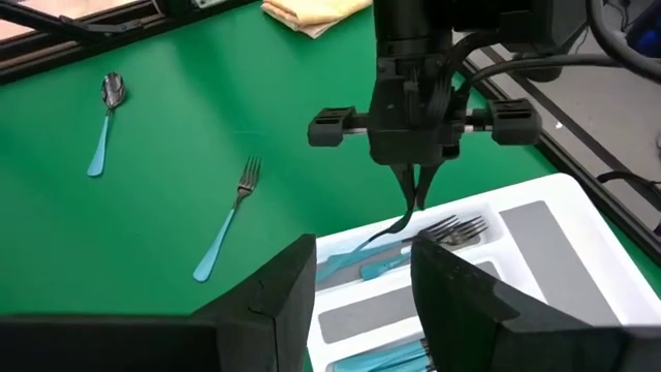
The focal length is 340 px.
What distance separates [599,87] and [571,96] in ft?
0.625

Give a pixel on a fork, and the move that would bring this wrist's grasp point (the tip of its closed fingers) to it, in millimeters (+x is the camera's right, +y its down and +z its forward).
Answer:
(399, 229), offset (71, 32, 294)

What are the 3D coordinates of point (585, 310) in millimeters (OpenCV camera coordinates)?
(310, 150, 405)

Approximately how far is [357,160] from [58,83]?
48.2 centimetres

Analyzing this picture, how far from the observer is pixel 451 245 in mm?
428

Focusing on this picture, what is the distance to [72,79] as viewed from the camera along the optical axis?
20.52 inches

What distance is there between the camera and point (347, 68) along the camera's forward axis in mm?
564

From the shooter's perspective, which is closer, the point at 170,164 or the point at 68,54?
the point at 170,164

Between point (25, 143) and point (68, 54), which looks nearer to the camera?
point (25, 143)

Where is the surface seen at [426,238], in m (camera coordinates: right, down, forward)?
(0.122, 0.064, 0.429)

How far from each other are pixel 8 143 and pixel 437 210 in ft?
1.937

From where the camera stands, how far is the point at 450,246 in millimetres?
427

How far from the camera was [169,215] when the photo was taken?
42.9cm

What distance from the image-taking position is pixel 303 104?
1.718 ft

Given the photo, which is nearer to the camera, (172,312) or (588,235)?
(172,312)

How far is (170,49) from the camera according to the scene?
56.2cm

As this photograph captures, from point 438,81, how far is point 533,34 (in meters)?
0.065

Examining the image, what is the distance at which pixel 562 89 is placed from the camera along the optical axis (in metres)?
1.715
